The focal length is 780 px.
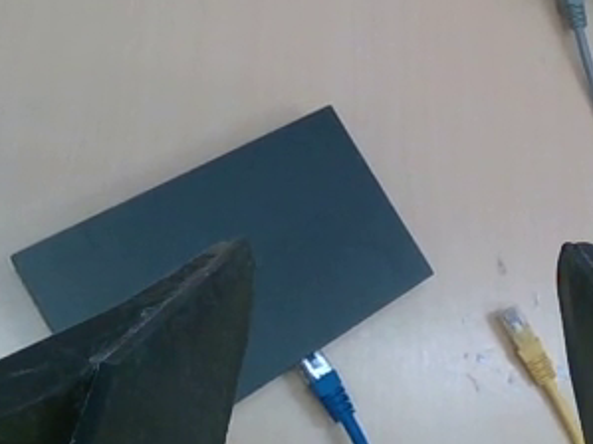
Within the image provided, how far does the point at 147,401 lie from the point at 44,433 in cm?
2.5

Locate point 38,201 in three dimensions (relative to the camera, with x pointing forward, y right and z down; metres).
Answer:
(0.364, -0.111, -0.010)

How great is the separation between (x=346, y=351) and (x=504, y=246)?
0.108m

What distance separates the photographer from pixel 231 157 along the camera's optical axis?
0.363 meters

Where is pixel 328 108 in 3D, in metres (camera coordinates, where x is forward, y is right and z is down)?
(0.382, 0.016, -0.056)

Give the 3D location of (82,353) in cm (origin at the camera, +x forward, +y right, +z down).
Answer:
(9.7, -2.4, 1.5)

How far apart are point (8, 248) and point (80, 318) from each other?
5.1 centimetres

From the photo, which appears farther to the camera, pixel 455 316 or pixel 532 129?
pixel 532 129

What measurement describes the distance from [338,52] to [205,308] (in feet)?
1.032

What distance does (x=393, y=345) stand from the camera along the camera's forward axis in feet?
1.267

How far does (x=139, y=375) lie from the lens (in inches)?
3.97

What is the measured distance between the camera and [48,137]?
37.2cm

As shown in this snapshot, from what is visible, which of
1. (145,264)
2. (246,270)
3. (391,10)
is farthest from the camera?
(391,10)

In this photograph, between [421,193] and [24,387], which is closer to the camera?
[24,387]

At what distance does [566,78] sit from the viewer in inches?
17.98

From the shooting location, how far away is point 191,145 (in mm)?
387

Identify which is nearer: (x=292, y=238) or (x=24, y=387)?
(x=24, y=387)

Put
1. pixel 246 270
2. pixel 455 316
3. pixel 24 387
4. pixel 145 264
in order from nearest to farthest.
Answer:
pixel 24 387 < pixel 246 270 < pixel 145 264 < pixel 455 316

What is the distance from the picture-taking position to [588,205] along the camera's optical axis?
0.437 meters

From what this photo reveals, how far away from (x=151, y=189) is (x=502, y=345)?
19.4 centimetres

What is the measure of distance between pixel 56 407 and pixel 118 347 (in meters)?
0.017

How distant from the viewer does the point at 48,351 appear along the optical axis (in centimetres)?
9.9

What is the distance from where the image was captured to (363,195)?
0.375m
